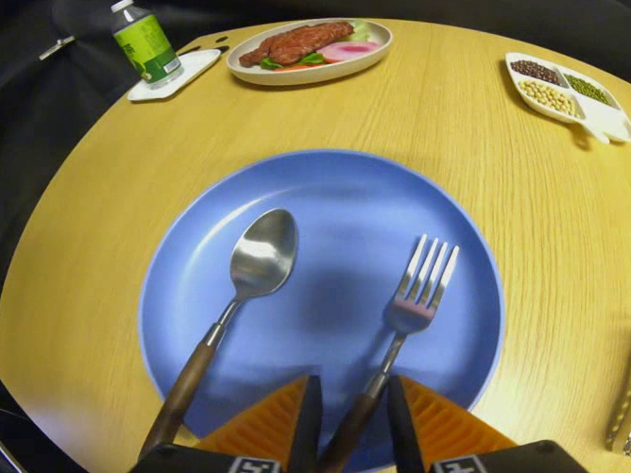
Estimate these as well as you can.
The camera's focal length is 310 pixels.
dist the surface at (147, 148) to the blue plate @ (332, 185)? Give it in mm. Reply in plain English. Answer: The real-world distance between the surface at (147, 148) and the blue plate @ (332, 185) is approximately 232mm.
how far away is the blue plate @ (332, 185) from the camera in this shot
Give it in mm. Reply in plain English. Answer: Measured from the camera, the blue plate @ (332, 185) is 202mm away.
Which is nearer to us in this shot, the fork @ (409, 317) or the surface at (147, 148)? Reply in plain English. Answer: For the fork @ (409, 317) versus the surface at (147, 148), closer to the camera is the fork @ (409, 317).
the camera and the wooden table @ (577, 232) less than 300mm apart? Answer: yes
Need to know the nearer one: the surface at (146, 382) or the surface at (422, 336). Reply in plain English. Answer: Between the surface at (146, 382) and the surface at (422, 336), the one closer to the camera is the surface at (422, 336).
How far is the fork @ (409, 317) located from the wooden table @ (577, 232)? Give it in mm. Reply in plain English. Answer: Taking depth into account, the fork @ (409, 317) and the wooden table @ (577, 232) are 144mm apart.
